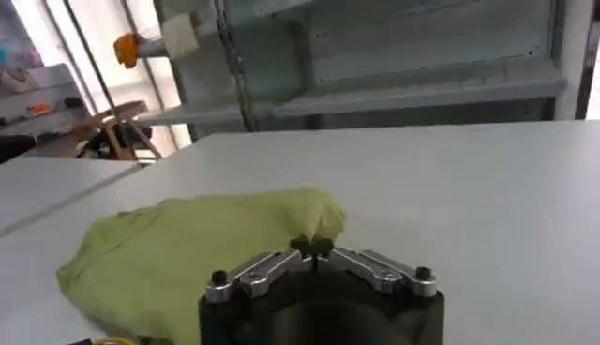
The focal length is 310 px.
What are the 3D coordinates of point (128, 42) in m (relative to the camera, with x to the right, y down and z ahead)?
(-0.843, -0.654, 1.483)

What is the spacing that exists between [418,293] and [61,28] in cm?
366.4

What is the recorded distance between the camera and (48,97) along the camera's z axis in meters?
2.798

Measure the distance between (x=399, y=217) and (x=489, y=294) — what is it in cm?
10.6

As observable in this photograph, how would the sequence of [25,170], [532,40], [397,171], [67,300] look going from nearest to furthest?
[67,300], [397,171], [25,170], [532,40]

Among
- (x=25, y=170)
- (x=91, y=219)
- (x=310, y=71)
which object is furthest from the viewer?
(x=310, y=71)

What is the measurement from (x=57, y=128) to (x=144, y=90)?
1069 mm

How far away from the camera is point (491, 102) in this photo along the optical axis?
111.1 cm

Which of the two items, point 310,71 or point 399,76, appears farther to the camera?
point 310,71

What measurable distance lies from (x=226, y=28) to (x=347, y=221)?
968 millimetres

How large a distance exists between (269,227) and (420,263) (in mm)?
118

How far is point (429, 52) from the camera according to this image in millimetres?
1177

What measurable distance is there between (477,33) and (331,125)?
0.673 meters

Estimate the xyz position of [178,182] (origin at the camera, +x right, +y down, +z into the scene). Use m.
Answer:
(-0.207, 0.006, 0.514)

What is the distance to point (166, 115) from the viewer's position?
167.6 cm

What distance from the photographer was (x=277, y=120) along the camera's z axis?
1280 millimetres

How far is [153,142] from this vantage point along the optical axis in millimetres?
2713

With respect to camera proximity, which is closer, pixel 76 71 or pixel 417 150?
pixel 417 150

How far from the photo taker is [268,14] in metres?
1.080

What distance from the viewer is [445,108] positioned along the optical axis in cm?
118.5

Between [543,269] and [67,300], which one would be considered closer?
[543,269]

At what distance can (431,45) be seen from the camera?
1.166 meters

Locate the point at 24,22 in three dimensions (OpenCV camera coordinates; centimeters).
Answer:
(-252.3, -141.4, 279.4)
